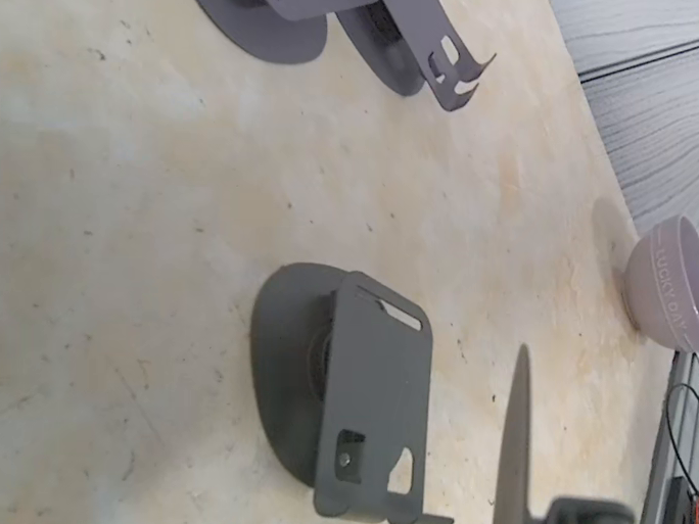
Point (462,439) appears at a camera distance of 31.4 centimetres.
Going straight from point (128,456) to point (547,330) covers 28.6 centimetres.
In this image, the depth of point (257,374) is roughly 23.4 centimetres.
